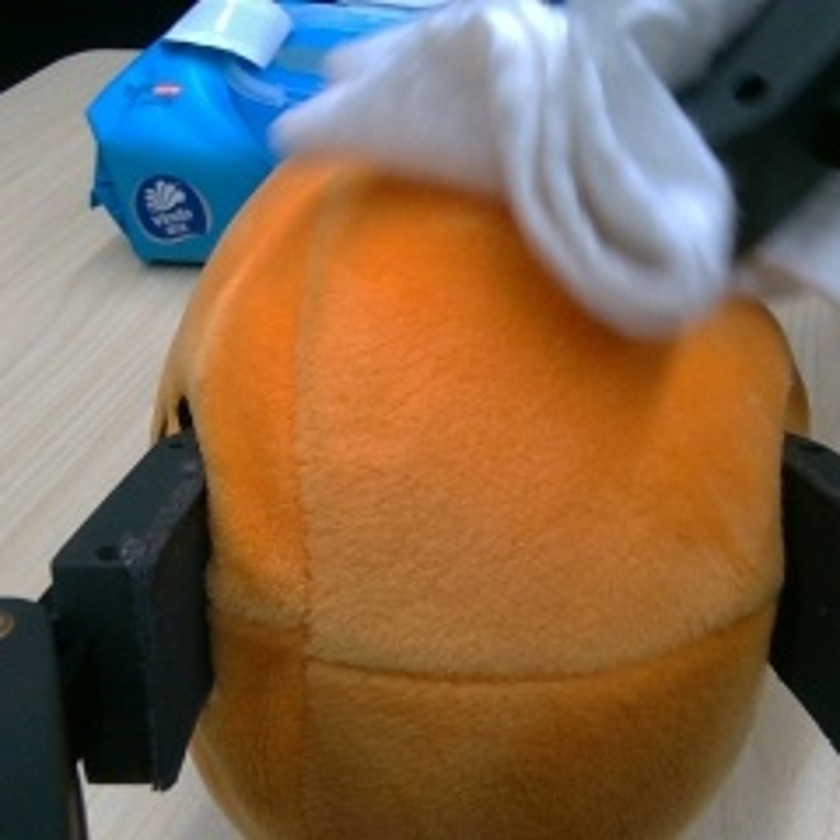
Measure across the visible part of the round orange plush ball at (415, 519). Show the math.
True size ≈ 6.0 cm
Opposite edges: (207, 486), (781, 577)
Size in the image = √((781 − 207)² + (577 − 486)²) = 581 px
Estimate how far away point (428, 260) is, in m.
0.076
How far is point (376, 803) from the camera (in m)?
0.071
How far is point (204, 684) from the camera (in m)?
0.079
